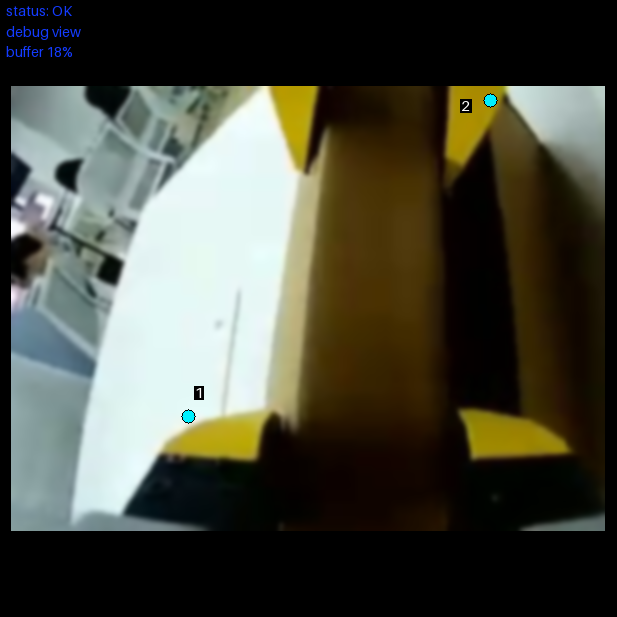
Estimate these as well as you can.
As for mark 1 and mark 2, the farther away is mark 1.
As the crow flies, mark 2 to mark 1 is 0.48 metres.
